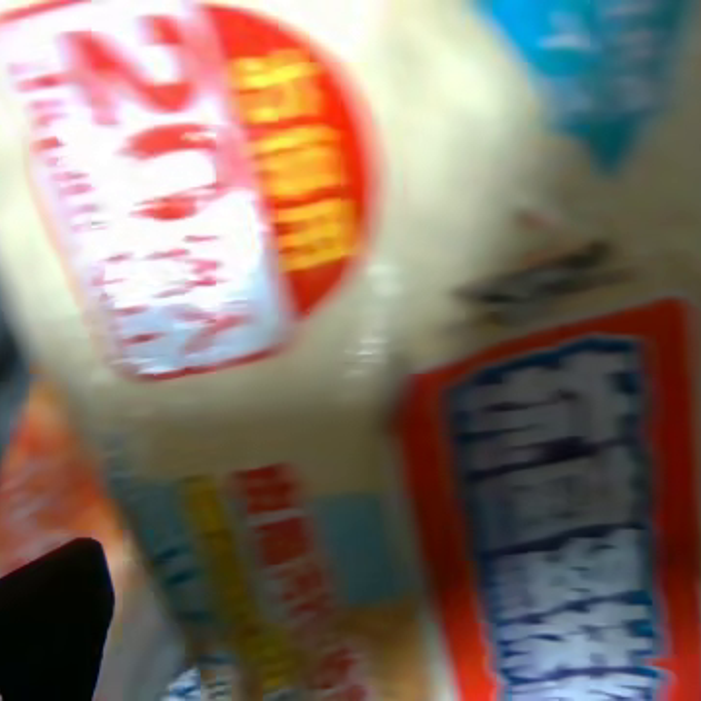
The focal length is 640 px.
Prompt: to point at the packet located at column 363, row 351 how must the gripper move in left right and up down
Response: Move the gripper 0.004 m left and 0.038 m up.

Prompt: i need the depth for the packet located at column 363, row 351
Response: Maybe 0.077 m.

